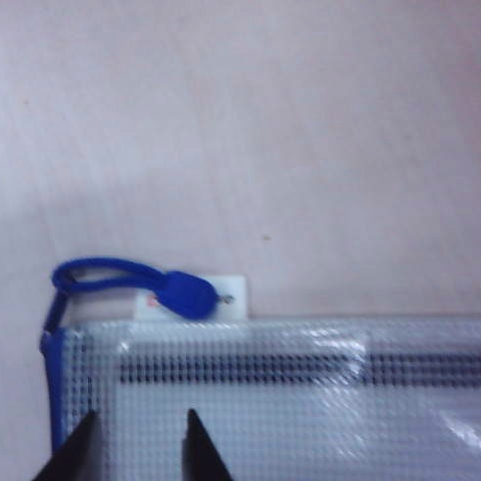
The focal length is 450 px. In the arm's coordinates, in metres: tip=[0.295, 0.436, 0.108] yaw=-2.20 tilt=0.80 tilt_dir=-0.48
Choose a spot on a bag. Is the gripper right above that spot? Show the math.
Bag: pixel (294, 402)
Going straight down, the gripper lands at: (193, 391)
Error right in the picture ≈ 0.034 m
Error up in the picture ≈ -0.002 m
Picture right, in the arm's axes = (cos(yaw), sin(yaw)) = (cos(-2.20), sin(-2.20)) = (-0.589, -0.808)
Picture up, in the arm's axes = (-sin(yaw), cos(yaw)) = (0.808, -0.589)
Move = error right × picture right + error up × picture up = 0.034 × (-0.589, -0.808) + (-0.002) × (0.808, -0.589) = (-0.022, -0.026) m
New position = tip + move = (0.295, 0.436) + (-0.022, -0.026) = (0.273, 0.410) m
Distance to move = √((-0.022)² + (-0.026)²) = 0.034 m
Lined up (within 0.02 m)? 0.034 ≥ 0.02, so no
